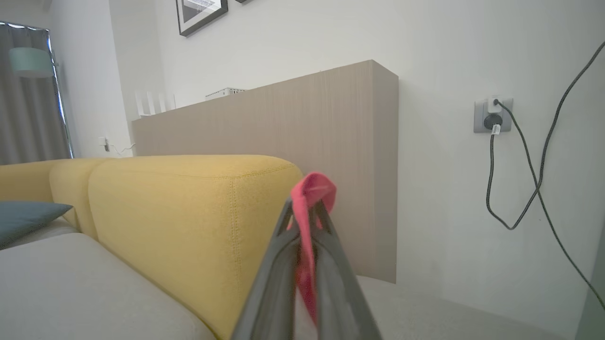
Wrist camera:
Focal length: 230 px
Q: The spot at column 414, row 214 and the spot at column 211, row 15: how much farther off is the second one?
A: 35.3cm.
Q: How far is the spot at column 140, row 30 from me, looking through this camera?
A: 142.1cm.
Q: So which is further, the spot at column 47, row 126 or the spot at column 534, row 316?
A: The spot at column 47, row 126.
